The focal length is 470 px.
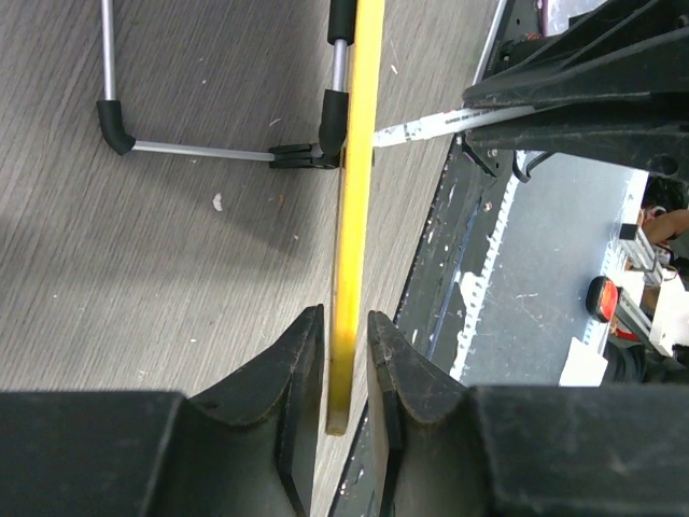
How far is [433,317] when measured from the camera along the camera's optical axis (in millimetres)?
443

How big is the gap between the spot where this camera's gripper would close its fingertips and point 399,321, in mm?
267

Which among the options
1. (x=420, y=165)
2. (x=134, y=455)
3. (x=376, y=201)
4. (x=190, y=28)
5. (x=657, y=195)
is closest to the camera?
(x=134, y=455)

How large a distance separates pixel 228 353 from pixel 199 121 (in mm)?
142

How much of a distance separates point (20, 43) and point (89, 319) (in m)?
0.13

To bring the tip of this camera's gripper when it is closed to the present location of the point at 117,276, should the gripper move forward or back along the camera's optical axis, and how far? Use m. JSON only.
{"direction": "forward", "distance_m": 0.094}

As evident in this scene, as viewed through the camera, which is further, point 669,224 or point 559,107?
point 669,224

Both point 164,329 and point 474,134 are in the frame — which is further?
point 164,329

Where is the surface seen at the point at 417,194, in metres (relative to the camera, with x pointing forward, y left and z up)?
(0.406, -0.063, 0.056)

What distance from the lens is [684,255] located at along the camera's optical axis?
289.6cm

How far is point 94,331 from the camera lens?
238 millimetres

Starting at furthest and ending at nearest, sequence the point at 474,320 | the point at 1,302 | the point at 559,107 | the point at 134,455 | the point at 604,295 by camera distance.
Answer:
the point at 604,295 > the point at 474,320 > the point at 1,302 > the point at 559,107 > the point at 134,455

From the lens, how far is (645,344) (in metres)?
0.97

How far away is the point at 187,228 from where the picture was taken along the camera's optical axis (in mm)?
266

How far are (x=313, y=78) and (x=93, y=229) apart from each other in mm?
169

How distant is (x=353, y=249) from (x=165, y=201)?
0.18m

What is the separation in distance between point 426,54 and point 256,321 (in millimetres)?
262

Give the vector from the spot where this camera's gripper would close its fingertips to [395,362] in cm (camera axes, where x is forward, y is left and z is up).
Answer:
(-5.4, -1.1, -0.3)

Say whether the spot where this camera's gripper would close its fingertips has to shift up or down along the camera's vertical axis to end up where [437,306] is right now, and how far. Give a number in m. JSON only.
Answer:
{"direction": "down", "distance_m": 0.027}

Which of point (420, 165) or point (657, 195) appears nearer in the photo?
point (420, 165)

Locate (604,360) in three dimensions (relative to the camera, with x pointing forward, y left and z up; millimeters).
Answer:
(785, -445, -174)

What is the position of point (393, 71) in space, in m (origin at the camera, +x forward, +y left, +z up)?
(0.366, -0.039, 0.147)

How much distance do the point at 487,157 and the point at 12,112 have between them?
390 mm

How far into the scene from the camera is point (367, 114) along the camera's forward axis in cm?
10.8

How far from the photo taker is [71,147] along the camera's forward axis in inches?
8.71

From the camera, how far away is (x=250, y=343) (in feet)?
1.00

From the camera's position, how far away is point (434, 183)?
42.0 cm
